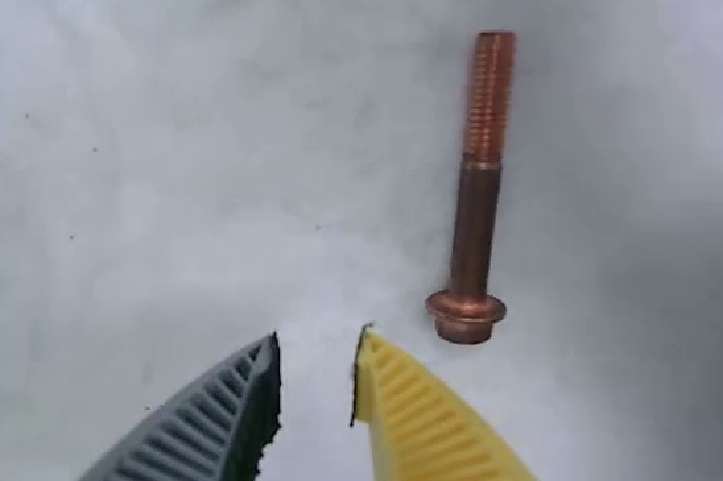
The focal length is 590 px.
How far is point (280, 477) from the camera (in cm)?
19.8
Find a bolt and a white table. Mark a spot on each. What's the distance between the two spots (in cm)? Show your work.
Bolt: pixel (475, 190), depth ~ 15.9 cm
White table: pixel (96, 111), depth ~ 16.9 cm
Difference in the image plane ~ 10.7 cm
Depth difference = 16.9 - 15.9 = 1.0 cm
Straight-line distance = sqrt(difference in the image plane**2 + depth difference**2) = sqrt(10.7**2 + 1.0**2) = 10.7 cm
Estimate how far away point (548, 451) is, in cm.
18.7
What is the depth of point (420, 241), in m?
0.172
